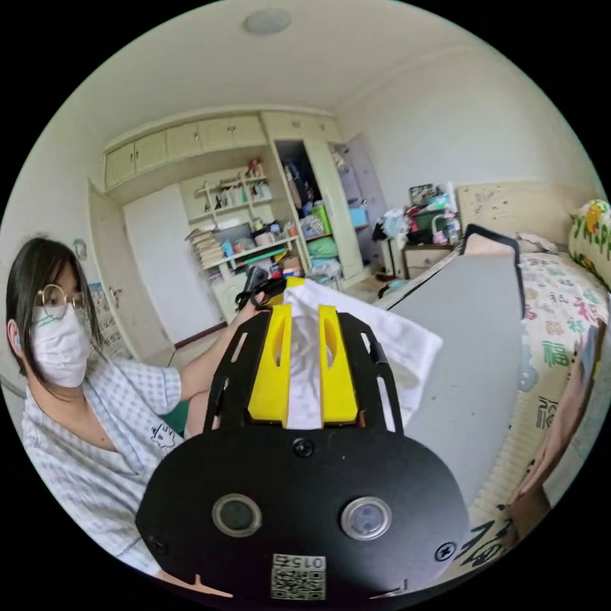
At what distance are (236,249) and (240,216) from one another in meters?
0.696

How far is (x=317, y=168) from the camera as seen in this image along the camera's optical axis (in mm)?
2090

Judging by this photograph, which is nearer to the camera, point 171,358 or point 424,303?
point 424,303

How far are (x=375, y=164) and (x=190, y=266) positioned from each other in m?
3.179

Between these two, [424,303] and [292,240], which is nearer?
[424,303]

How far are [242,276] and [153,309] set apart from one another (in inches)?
64.77

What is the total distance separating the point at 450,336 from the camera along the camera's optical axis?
14.87 inches

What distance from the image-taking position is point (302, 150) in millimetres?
2085

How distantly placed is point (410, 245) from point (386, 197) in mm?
1027

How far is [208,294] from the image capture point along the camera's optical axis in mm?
2516

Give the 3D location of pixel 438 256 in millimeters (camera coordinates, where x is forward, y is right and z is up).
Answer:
(1477, 1323, 537)

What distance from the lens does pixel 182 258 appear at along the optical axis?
7.364ft

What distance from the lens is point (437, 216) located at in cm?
143.2

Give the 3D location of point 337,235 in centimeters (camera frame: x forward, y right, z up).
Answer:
(242.8, 42.1, 106.5)

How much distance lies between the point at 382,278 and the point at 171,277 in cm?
303.8

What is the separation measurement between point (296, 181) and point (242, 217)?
0.964m

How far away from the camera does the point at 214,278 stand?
80.42 inches

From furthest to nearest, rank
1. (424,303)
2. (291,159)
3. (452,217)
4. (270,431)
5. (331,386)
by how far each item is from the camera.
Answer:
1. (291,159)
2. (452,217)
3. (424,303)
4. (331,386)
5. (270,431)

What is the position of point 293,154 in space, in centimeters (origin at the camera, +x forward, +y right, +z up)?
(214.3, -21.3, 238.7)

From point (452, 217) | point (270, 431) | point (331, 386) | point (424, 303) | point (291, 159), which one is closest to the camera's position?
point (270, 431)

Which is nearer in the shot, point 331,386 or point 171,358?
point 331,386

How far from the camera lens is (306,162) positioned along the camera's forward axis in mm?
2164

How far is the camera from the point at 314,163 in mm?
2055
